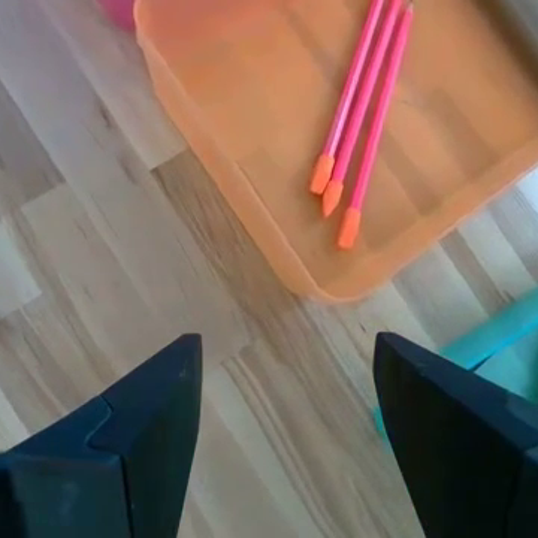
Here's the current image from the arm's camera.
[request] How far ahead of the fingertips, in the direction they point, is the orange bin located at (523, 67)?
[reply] 281 mm
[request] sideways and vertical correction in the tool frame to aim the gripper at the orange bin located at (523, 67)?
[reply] Right 188 mm, up 71 mm
